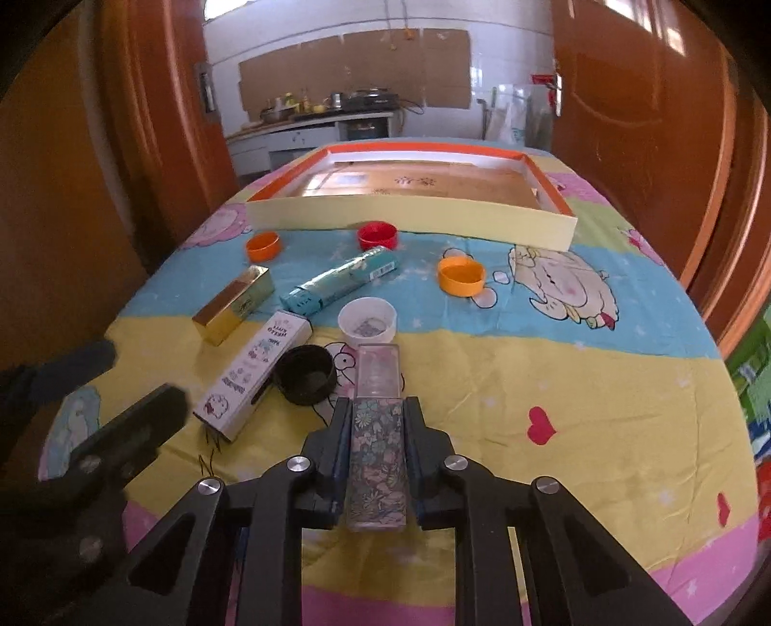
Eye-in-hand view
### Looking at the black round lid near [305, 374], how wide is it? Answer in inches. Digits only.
1.2

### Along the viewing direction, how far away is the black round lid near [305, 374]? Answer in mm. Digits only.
142

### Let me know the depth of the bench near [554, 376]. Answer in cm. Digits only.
13.2

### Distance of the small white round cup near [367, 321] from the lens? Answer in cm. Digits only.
16.0

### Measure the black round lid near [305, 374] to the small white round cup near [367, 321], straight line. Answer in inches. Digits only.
1.7

